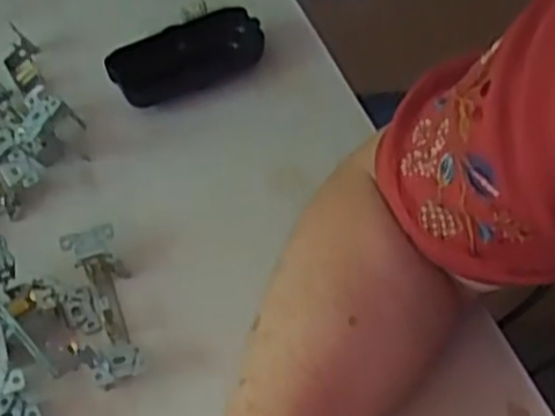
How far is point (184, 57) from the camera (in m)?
0.542
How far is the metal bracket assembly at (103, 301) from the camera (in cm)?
44.7
